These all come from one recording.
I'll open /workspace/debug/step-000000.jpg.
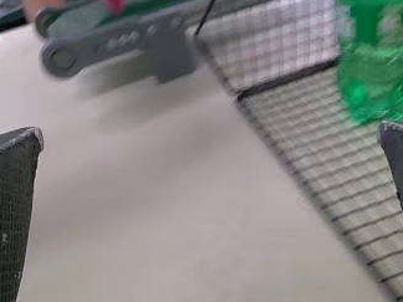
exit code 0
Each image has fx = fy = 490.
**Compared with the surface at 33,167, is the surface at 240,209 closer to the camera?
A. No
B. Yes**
A.

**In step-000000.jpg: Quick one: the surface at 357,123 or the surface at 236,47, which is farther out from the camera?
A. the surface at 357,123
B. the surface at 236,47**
B.

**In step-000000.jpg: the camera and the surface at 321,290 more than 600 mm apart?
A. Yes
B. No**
B.

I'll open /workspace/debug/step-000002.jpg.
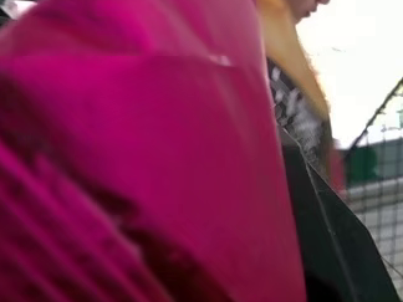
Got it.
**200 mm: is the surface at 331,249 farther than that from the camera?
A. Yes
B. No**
B.

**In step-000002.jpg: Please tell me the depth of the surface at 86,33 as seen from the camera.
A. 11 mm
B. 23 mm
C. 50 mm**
C.

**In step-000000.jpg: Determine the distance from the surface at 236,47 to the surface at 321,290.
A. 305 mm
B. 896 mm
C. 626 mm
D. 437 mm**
A.

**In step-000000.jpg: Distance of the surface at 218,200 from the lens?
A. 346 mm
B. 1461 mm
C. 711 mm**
A.

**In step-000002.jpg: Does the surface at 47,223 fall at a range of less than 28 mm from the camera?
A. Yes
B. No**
B.

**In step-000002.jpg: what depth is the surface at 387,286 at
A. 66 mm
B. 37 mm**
A.

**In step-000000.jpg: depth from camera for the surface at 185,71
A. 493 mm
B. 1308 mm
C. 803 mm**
A.

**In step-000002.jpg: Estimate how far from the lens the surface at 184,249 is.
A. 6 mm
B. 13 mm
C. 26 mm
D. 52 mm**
D.

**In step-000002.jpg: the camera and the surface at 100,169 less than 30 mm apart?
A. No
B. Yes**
A.

